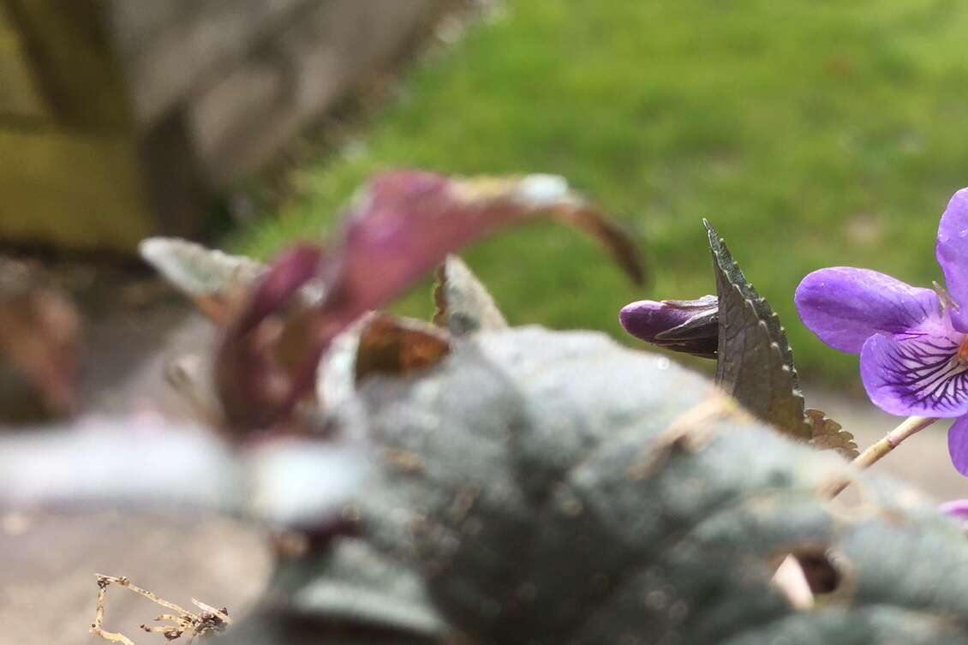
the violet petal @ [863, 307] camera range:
11.6 cm.
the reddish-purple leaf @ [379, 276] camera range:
8.1 cm.
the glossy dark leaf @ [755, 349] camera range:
10.8 cm.
